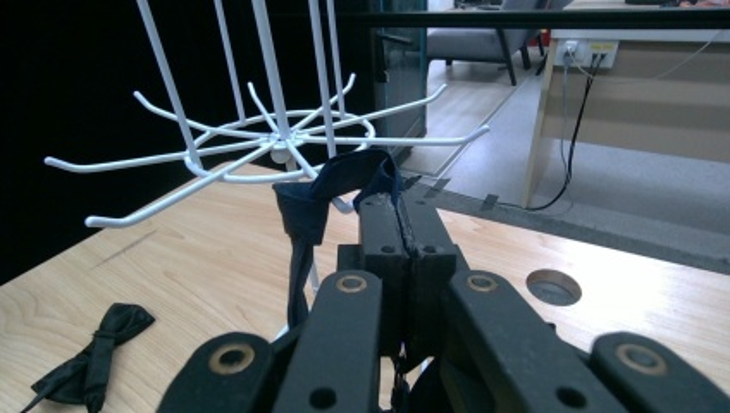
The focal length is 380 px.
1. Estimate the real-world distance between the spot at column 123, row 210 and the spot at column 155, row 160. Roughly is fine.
I get 1145 millimeters.
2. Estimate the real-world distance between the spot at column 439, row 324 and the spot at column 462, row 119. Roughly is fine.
I get 2568 millimeters.
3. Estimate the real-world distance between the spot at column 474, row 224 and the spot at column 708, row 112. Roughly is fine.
I get 1154 millimeters.
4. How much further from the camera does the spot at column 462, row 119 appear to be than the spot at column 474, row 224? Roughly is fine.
Estimated 2038 millimeters.
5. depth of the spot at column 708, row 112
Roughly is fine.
I'd estimate 1115 millimeters.
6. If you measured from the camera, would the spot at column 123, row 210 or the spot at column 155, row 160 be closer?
Pretty sure it's the spot at column 155, row 160.
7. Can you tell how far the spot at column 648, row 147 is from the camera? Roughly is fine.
Roughly 1240 millimeters.
